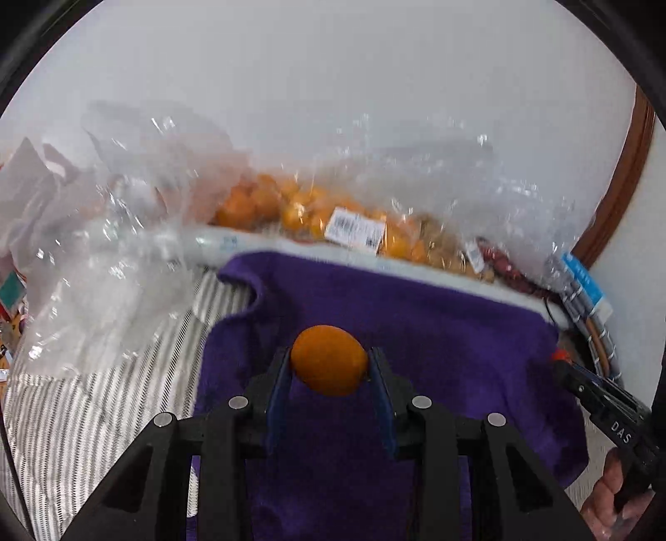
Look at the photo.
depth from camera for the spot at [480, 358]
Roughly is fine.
207mm
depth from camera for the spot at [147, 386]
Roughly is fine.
130mm
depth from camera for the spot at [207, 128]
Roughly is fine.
165mm
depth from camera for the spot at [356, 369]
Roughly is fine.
109mm
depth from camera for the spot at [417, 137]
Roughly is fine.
273mm
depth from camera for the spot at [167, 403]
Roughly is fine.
128mm
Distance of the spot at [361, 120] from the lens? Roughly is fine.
261mm
